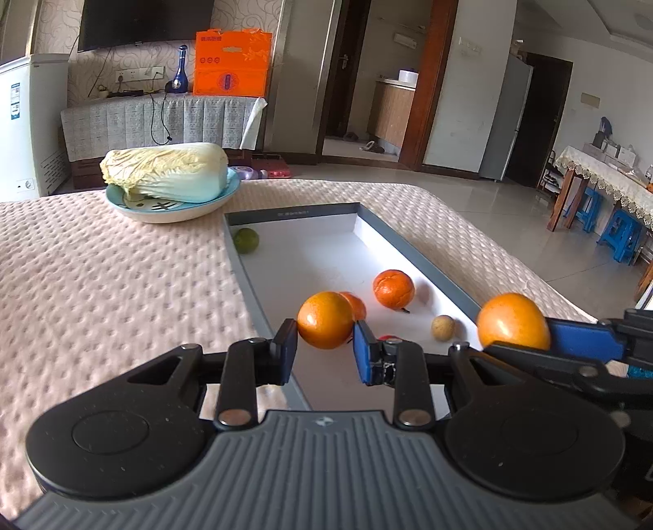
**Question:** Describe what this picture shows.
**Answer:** A black gripper holds an orange over a shallow white box of fruit on a quilted cloth, with a cabbage on a plate nearby and a home interior behind.

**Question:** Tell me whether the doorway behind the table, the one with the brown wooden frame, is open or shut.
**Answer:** Open.

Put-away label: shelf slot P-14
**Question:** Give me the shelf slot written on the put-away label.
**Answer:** The shelf slot is P-14.

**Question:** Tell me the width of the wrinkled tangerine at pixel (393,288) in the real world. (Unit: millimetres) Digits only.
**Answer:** 41

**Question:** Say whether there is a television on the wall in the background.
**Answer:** Yes, there is a television on the wall.

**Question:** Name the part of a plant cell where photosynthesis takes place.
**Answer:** The chloroplast.

